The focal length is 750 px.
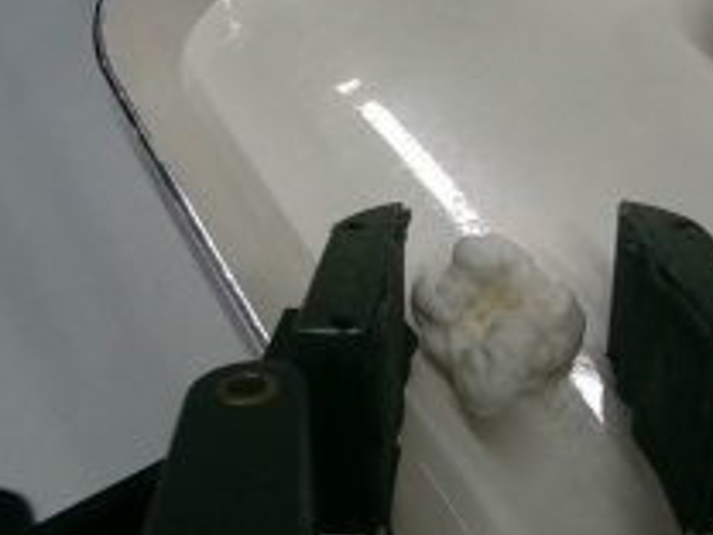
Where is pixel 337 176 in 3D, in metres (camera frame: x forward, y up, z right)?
(0.130, 0.016, -0.003)

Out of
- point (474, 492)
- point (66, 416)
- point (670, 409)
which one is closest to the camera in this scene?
point (670, 409)

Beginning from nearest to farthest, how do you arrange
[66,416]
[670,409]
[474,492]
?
[670,409] < [474,492] < [66,416]

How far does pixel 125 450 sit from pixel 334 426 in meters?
0.059

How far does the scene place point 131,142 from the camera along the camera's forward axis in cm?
14.5

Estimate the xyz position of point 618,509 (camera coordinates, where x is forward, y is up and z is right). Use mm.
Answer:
(99, -33, 35)

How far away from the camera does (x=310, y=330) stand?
0.233 ft

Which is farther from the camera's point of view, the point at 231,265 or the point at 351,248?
the point at 231,265

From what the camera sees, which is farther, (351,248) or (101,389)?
(101,389)

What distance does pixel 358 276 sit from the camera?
0.079 metres

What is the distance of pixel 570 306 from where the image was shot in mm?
103

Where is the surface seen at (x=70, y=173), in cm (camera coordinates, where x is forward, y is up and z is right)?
(14.5, 1.8, -5.3)

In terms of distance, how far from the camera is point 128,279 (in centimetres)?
13.2

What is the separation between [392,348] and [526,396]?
0.034 m

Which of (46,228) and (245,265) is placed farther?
(46,228)

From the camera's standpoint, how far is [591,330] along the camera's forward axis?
0.357 ft

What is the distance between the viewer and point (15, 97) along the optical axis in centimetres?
15.5

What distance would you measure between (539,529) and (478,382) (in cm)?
2.1

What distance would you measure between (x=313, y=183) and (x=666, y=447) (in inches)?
2.94

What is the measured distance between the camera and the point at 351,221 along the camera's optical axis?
0.091 metres

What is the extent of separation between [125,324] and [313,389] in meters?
0.067

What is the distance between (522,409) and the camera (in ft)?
0.350

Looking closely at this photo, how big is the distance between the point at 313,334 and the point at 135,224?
0.248 feet
